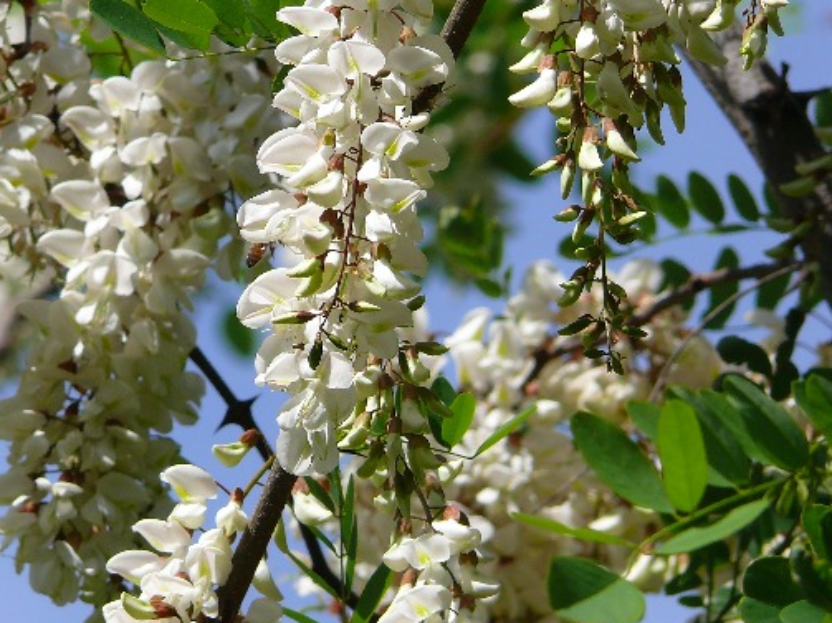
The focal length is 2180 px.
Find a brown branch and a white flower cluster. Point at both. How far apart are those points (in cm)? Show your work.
Brown branch: pixel (659, 308), depth ≈ 75.4 cm
White flower cluster: pixel (553, 451), depth ≈ 76.6 cm
Difference in the image plane ≈ 6.2 cm
Depth difference = 76.6 − 75.4 = 1.2 cm
Straight-line distance = √(difference in the image plane² + depth difference²) = √(6.2² + 1.2²) = 6.3 cm
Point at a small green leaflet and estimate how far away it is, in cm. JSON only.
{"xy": [569, 529], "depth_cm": 51.8}
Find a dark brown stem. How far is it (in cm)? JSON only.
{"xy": [250, 552], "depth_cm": 50.5}
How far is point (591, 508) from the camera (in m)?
0.755
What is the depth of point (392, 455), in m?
0.477
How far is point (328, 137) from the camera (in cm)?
46.1
